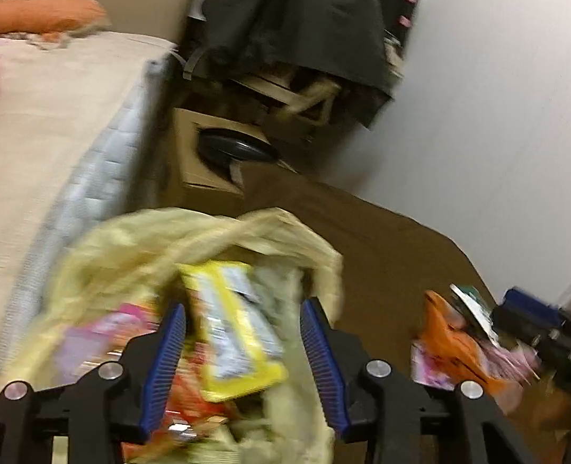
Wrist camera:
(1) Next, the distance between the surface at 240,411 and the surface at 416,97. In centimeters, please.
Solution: ~132.4 cm
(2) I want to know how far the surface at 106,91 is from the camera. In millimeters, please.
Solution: ~453 mm
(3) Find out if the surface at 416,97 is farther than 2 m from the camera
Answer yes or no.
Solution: no
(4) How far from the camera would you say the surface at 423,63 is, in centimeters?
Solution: ~115.1 cm
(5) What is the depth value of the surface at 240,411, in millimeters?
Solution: ~227 mm
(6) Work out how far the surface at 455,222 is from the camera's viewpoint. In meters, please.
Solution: ~0.938 m
